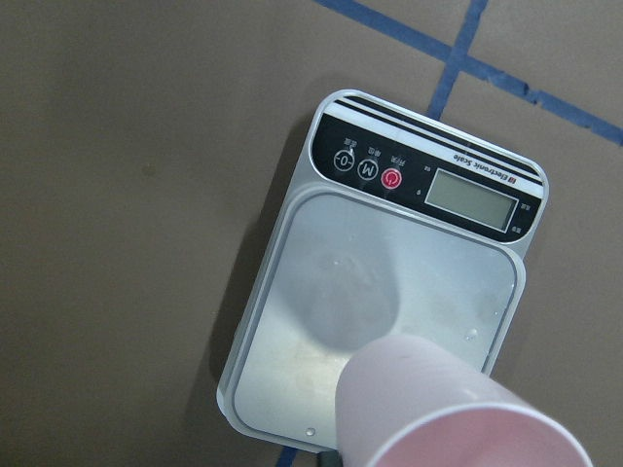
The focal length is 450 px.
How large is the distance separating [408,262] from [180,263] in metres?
0.134

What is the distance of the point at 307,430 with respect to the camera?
0.262 m

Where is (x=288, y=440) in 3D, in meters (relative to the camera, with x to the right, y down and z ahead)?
(-0.013, 0.117, 0.260)

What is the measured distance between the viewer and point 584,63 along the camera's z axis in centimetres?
28.2

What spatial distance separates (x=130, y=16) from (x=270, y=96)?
0.087 metres

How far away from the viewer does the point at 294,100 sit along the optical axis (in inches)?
10.44

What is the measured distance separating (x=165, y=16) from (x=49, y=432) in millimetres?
259

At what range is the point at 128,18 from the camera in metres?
0.249

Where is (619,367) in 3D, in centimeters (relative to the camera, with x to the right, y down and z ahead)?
(21.8, 9.3, 31.9)

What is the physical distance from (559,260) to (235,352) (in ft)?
0.716

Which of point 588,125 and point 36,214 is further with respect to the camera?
point 588,125

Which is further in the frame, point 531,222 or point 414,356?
point 531,222

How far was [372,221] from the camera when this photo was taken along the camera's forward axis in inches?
9.70

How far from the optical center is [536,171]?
268mm

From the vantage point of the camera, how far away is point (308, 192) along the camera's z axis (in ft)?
0.789

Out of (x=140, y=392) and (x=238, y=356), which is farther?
(x=140, y=392)

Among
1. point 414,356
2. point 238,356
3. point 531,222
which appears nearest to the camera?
point 414,356

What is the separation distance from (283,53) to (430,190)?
0.116m

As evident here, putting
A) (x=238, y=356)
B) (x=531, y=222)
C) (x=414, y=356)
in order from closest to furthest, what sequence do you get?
1. (x=414, y=356)
2. (x=238, y=356)
3. (x=531, y=222)

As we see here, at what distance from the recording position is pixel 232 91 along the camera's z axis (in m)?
0.261

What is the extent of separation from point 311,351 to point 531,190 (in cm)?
16.1

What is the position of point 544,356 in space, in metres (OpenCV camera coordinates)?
(0.160, 0.083, 0.311)

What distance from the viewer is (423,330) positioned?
0.259 m
